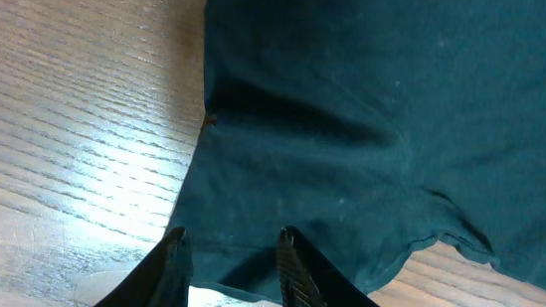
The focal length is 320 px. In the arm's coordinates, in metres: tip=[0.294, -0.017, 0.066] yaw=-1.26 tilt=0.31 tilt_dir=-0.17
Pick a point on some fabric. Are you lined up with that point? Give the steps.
Fabric: at (375, 146)
Where the gripper would land: (212, 165)
Gap right in the image ≈ 0.091 m
Gap up in the image ≈ 0.009 m
Image right, in the arm's axes = (cos(yaw), sin(yaw)) = (cos(-1.26), sin(-1.26)) = (0.306, -0.952)
Image up, in the arm's axes = (-sin(yaw), cos(yaw)) = (0.952, 0.306)
Move = gap right · image right + gap up · image up = 0.091 · (0.306, -0.952) + 0.009 · (0.952, 0.306) = (0.036, -0.084) m
Goal = tip + move = (0.294, -0.017) + (0.036, -0.084) = (0.330, -0.101) m
Distance to move = √(0.036² + (-0.084)²) = 0.091 m
Lined up (within 0.02 m)? 0.091 ≥ 0.02, so no
